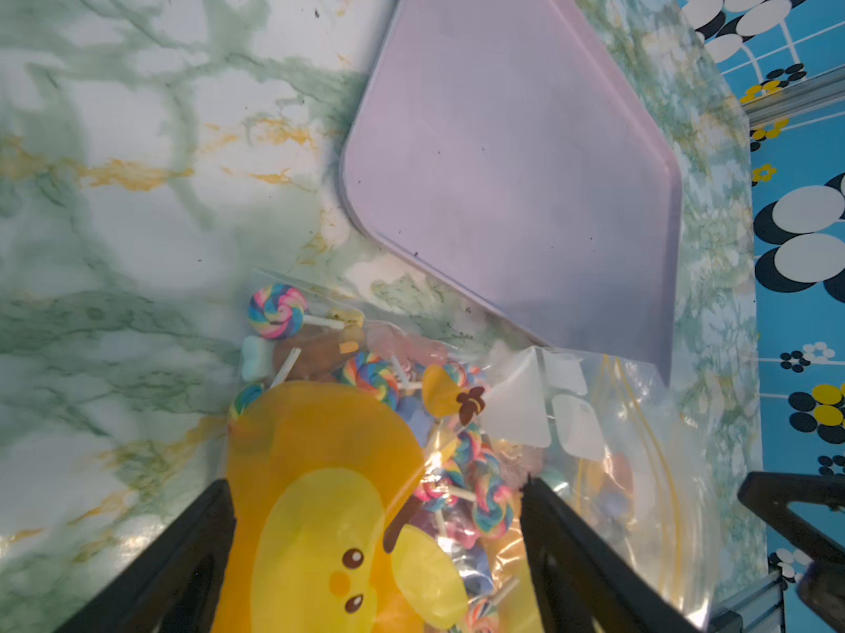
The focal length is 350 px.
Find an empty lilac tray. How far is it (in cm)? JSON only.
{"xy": [506, 164], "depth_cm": 26.1}
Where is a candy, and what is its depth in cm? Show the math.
Location: (274, 308)
Edge pixels: (250, 321), (307, 302)
Apparent span = sqrt((307 - 250)^2 + (321 - 302)^2) = 60 px
Actual span ≈ 2.6 cm
Depth = focal length * actual span / apparent span = 350 * 2.6 / 60 = 15.2 cm
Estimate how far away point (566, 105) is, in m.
0.308
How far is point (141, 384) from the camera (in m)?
0.141
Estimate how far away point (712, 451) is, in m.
0.442
